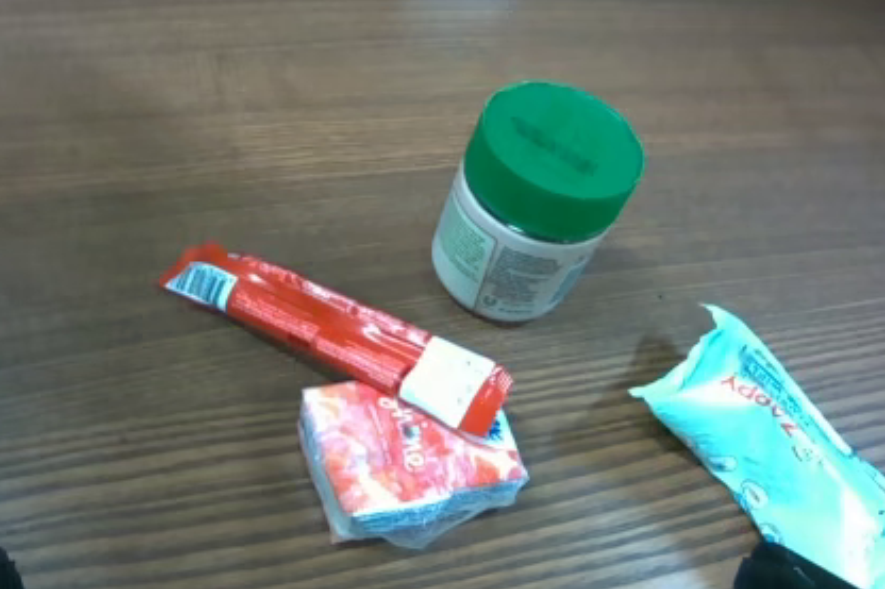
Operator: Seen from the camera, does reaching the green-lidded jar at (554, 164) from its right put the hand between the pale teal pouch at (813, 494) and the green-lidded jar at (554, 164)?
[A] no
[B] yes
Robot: [B] yes
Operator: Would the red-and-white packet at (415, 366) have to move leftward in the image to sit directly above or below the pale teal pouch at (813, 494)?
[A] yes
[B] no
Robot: [B] no
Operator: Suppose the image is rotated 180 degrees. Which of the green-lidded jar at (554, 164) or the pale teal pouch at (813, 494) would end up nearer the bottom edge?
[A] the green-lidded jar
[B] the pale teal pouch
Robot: [A] the green-lidded jar
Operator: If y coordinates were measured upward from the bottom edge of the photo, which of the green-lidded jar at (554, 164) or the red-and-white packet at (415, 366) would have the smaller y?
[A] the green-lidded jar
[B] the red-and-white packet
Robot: [B] the red-and-white packet
